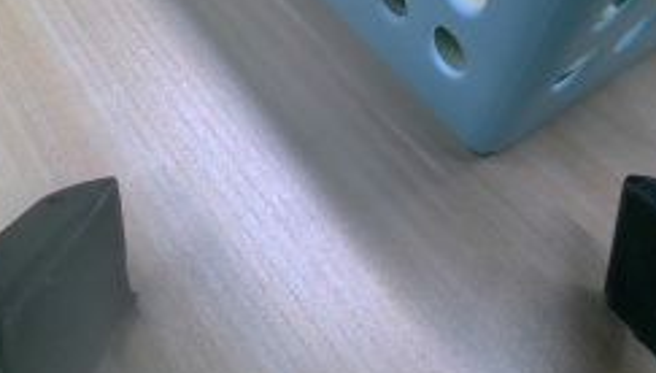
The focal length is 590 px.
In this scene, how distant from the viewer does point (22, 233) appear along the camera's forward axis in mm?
76

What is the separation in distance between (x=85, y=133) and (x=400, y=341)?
3.54 inches

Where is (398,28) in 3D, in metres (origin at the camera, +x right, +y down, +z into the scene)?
(0.016, -0.037, 0.138)

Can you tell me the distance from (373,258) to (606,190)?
5.9cm

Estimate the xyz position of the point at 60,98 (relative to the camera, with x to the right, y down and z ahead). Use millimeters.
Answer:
(-68, -22, 147)

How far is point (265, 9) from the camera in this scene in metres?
0.161

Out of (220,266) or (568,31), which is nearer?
(568,31)

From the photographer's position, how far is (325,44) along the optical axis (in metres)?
0.157

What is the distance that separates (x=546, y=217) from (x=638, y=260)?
43 millimetres

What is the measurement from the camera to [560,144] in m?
0.146

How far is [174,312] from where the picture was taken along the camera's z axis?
0.126 meters

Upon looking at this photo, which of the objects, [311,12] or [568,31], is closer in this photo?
[568,31]

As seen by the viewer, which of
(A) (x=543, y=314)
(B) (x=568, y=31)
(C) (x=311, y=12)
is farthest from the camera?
(C) (x=311, y=12)

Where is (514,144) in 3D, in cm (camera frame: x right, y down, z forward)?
(4.6, -1.0, 14.6)

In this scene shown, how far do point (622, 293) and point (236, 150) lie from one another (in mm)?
88

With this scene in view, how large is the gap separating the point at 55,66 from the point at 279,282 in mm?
84

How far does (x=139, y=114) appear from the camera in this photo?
0.146 m

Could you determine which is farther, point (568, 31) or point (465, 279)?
point (465, 279)

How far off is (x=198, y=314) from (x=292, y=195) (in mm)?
34

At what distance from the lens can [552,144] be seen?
0.146 metres

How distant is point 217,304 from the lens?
0.127 metres

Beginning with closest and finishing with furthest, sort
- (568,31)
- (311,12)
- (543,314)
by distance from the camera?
(568,31), (543,314), (311,12)

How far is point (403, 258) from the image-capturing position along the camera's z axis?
13.2 centimetres
